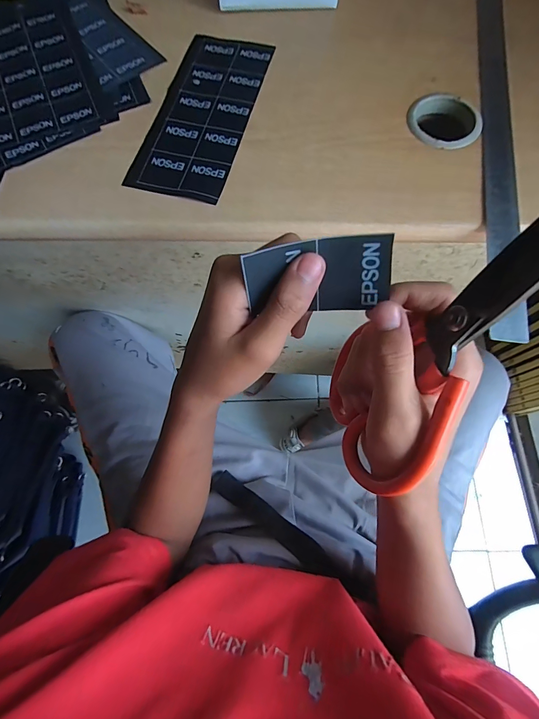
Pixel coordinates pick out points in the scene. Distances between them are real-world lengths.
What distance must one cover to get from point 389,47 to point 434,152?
14.3 cm

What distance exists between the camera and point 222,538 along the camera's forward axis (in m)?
0.383

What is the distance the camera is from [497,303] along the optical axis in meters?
0.151

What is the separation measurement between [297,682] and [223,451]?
0.868ft

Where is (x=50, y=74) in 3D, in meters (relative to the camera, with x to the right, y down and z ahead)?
(-0.229, -0.298, 0.362)

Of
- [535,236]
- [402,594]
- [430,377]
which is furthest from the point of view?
[402,594]

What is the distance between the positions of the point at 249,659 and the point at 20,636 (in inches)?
5.82

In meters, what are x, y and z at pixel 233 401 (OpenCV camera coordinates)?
(-0.103, 0.121, 0.987)

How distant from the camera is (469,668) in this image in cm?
26.2

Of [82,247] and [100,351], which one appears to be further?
[100,351]

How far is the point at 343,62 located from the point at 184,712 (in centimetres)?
54.3

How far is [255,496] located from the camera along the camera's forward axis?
41.0 centimetres

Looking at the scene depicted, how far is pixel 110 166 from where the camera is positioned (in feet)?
1.057

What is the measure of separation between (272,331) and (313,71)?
1.071 ft

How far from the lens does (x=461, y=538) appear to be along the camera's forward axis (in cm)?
90.6

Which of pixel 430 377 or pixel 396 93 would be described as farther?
pixel 396 93

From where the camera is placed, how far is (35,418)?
83.9 centimetres

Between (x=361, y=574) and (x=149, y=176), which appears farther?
(x=361, y=574)

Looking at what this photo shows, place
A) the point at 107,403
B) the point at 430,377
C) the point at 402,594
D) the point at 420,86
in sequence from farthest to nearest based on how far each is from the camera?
the point at 107,403 > the point at 420,86 > the point at 402,594 > the point at 430,377

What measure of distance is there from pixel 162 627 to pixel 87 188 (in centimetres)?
36.3

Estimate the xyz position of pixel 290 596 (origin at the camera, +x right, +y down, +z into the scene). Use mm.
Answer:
(19, 209, 306)

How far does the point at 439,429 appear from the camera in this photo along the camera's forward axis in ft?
0.560

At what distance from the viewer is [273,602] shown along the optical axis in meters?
0.298
